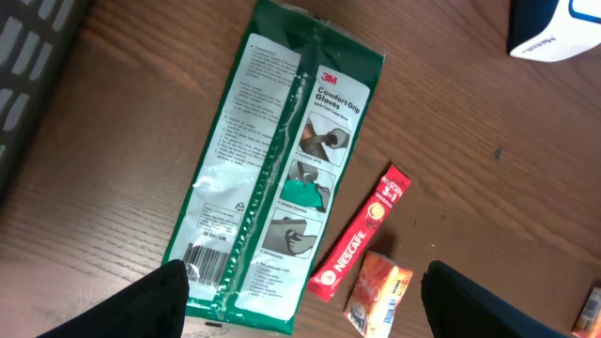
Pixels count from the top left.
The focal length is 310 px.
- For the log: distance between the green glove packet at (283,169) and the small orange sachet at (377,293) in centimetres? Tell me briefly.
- About 14.5 centimeters, straight-line.
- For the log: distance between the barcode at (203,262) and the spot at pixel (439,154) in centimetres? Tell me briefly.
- About 27.7 centimeters, straight-line.
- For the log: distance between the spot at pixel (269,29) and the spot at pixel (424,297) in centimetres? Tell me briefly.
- About 26.1 centimeters, straight-line.
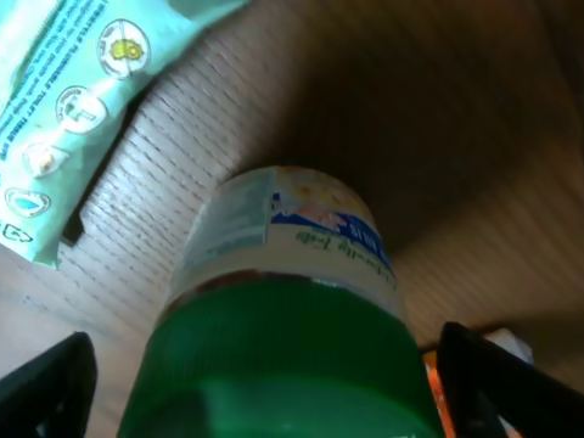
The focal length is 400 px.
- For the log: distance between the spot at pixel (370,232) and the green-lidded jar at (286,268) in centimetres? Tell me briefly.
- About 3.8 centimeters, straight-line.
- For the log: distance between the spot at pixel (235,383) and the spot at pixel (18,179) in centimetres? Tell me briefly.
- About 8.8 centimeters, straight-line.
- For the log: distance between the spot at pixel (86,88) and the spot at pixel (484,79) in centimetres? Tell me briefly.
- About 11.0 centimeters, straight-line.
